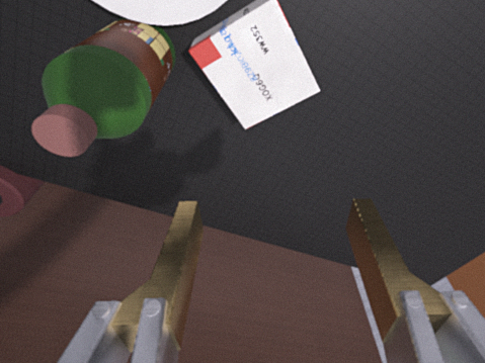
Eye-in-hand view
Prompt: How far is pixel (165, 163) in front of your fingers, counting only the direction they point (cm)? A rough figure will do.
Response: 22 centimetres

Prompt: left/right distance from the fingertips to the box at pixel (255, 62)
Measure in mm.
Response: 10 millimetres left

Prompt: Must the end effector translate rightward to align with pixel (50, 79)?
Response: no

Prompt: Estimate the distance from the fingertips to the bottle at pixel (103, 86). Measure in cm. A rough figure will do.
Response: 15 centimetres

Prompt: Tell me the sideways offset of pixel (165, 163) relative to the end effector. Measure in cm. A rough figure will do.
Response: 14 centimetres left

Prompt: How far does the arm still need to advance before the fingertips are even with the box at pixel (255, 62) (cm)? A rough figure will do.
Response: 18 centimetres

